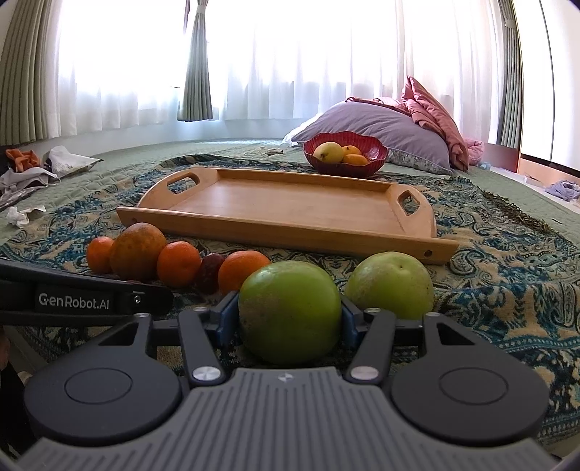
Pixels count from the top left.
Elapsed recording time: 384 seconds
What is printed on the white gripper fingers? The gripper fingers are black rather than white, and no printed text is visible on them.
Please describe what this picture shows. A black robotic gripper is positioned at a round green fruit on a patterned cloth, with other fruits, a wooden tray, a bowl and a pillow nearby and curtained windows in the background.
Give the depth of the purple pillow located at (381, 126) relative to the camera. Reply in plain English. From where the picture was taken, the purple pillow located at (381, 126) is about 96.2 cm away.
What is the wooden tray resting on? A patterned cloth.
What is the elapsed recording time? 384 seconds.
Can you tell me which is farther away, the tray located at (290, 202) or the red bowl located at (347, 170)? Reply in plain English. Of the tray located at (290, 202) and the red bowl located at (347, 170), the one sitting further away is the red bowl.
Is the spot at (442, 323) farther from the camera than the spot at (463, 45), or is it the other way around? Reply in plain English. Of the spot at (442, 323) and the spot at (463, 45), the more remote from the camera is the spot at (463, 45).
